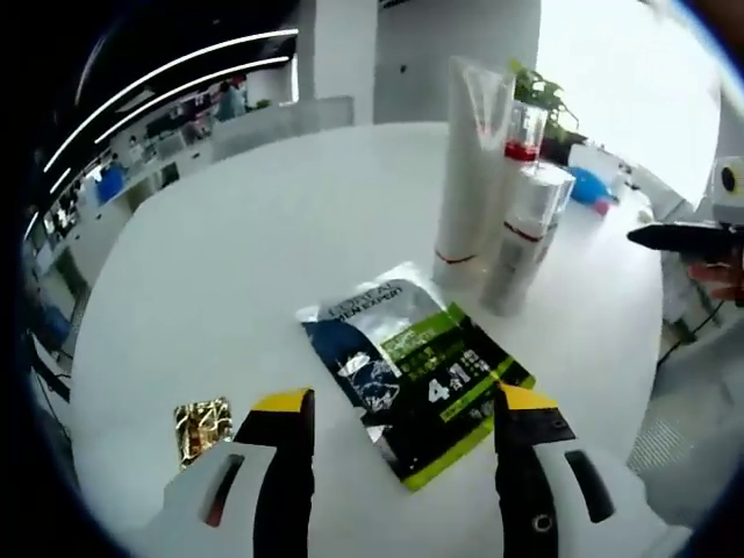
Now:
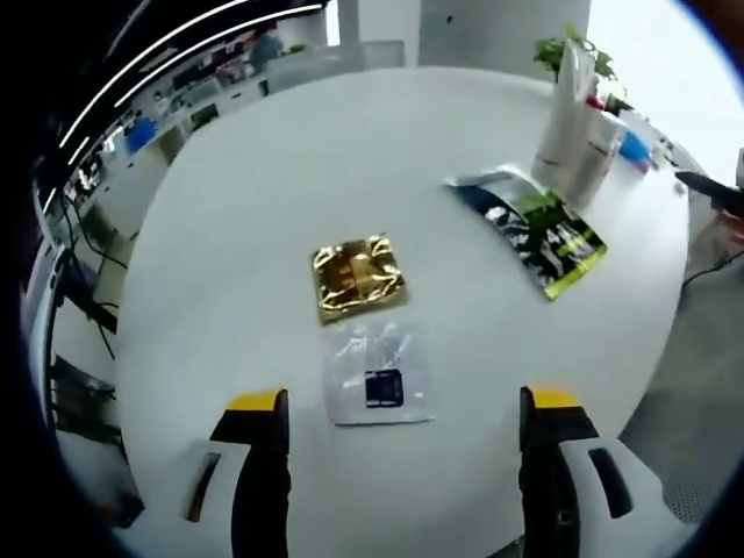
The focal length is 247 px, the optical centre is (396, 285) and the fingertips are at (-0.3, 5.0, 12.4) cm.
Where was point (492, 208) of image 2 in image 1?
[352, 356]
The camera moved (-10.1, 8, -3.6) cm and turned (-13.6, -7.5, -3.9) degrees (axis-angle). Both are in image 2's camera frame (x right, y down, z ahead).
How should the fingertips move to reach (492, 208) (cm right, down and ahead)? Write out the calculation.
In image 1: (352, 356)
Lens distortion: too large to triangulate
Estimated depth: about 21.0 cm
Right of the camera: about 9.0 cm
Down from the camera: about -7.2 cm
From the fingertips = (right, down, depth) - fingertips = (9.0, -7.2, 21.0) - (-0.3, 5.0, 12.4) = (9.3, -12.2, 8.6) cm
Between the fingers? no
